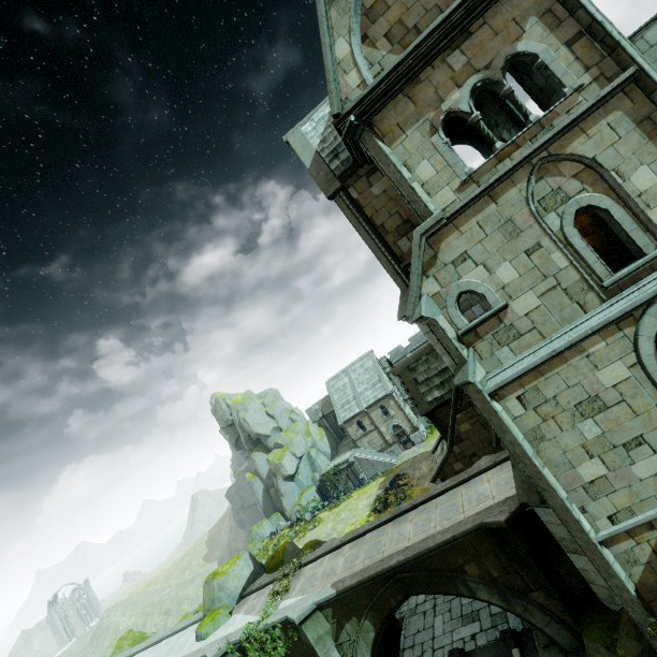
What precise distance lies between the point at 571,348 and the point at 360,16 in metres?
10.9

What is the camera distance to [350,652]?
13.8m

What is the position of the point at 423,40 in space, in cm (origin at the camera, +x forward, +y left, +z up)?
(916, -254, 768)

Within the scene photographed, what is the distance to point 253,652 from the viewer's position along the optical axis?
48.7 ft

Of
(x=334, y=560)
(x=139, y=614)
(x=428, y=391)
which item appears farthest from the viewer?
(x=139, y=614)

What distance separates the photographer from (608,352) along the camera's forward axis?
8.48 metres

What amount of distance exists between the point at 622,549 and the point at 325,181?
14.2 metres

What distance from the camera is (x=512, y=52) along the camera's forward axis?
8885 millimetres

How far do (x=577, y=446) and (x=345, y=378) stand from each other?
41866 mm

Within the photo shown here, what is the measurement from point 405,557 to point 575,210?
12.7 metres

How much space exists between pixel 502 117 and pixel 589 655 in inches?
752

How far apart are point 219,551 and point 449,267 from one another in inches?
3224

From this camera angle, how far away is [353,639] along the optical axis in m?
13.7

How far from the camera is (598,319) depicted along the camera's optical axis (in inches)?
334

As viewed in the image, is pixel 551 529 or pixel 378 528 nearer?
pixel 551 529

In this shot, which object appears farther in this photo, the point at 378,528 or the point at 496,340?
the point at 378,528

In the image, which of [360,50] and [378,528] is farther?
[378,528]

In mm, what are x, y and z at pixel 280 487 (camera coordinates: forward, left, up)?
(46330, 6412, -21535)

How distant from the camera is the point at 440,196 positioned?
9.66m

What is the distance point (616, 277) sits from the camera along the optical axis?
8449 mm

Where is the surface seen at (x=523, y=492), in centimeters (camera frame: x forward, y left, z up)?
(1103, -631, -530)

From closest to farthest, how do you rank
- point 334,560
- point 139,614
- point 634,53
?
point 634,53
point 334,560
point 139,614

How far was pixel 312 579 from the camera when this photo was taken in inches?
641
